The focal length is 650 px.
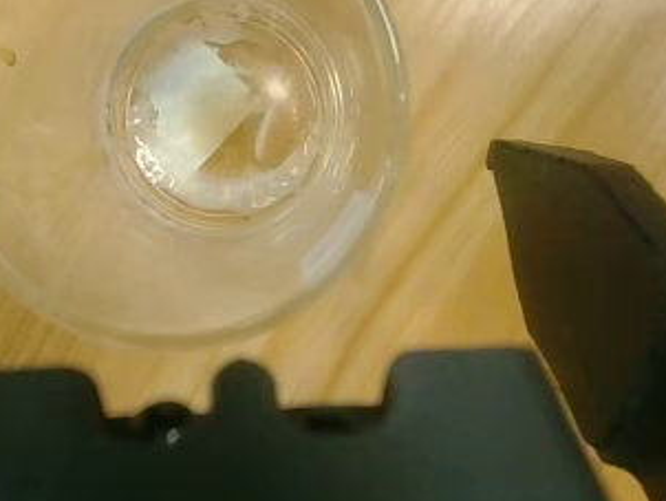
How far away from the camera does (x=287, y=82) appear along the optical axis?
0.551ft

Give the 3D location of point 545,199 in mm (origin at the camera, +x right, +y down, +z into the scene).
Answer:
(33, -8, 108)

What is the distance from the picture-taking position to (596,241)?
95mm

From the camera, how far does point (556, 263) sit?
0.105 metres

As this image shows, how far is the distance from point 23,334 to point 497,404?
6.51 inches

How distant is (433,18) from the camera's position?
6.71 inches

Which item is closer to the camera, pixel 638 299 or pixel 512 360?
pixel 512 360

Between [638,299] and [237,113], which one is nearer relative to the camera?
[638,299]

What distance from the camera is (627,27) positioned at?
0.567ft

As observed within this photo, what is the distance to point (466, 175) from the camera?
0.179 m

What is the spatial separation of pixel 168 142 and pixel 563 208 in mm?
105

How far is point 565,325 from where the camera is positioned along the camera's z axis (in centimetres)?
10.2

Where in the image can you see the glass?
(162, 96)

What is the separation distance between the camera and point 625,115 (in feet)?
0.582

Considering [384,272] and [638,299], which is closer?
[638,299]

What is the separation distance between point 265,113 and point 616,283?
0.342 ft

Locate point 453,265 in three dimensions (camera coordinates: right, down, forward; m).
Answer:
(0.032, 0.004, 0.184)

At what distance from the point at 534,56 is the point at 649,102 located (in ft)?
0.102
